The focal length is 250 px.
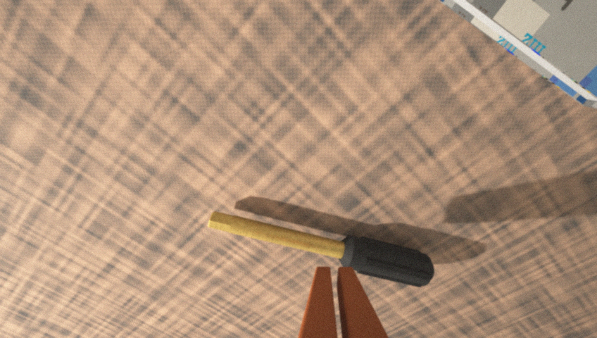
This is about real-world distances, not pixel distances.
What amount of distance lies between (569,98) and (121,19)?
17.5cm

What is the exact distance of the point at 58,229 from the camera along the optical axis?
5.27 inches

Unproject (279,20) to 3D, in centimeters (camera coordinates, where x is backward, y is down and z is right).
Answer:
(-8.9, -5.4, -0.7)

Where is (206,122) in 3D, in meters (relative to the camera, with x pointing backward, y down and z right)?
(-0.106, -0.020, -0.040)

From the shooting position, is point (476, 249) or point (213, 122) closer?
point (213, 122)

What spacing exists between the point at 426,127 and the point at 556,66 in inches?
1.66

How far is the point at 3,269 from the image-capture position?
0.15 metres

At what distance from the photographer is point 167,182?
0.12 m

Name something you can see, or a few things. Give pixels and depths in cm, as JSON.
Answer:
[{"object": "screwdriver", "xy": [347, 250], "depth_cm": 11.9}]

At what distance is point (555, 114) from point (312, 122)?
100 millimetres

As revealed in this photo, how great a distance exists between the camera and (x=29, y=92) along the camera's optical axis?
0.334ft

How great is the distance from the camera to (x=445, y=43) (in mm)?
91

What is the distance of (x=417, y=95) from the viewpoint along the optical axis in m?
0.10

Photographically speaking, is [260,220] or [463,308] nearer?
[260,220]

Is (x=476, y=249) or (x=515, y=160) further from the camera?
(x=476, y=249)

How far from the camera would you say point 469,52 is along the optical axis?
9.2cm

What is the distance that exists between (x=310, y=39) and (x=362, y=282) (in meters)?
0.13

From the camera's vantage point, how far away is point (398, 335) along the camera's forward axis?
16.9 cm
